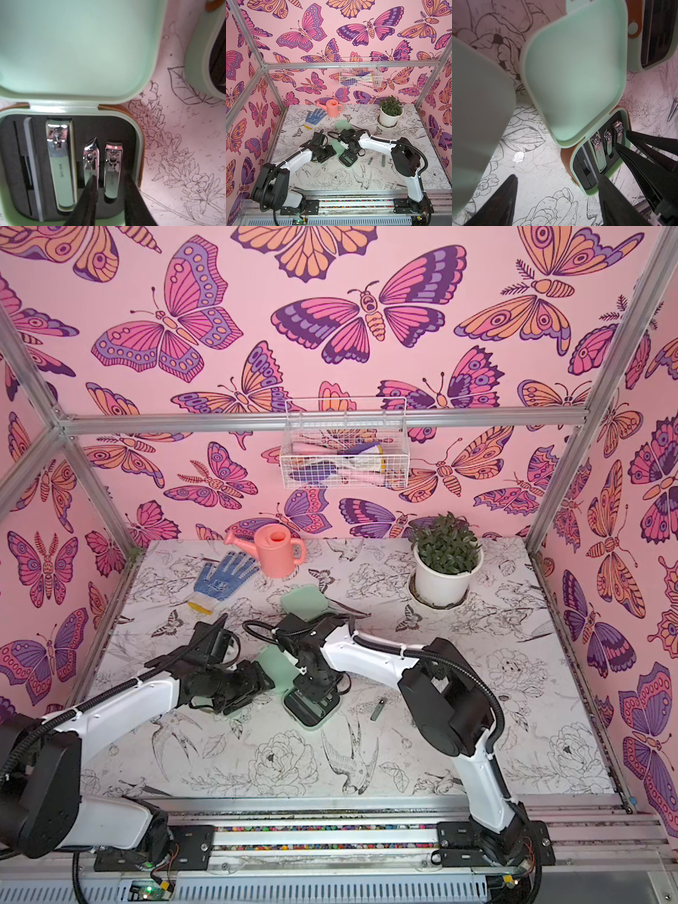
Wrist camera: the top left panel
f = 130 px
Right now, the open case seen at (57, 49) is 9.3 cm from the gripper tips.
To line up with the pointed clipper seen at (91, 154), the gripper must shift left.
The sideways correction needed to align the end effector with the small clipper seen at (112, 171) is 0.1 cm right.
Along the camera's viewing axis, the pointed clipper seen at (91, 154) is 9.7 cm out.
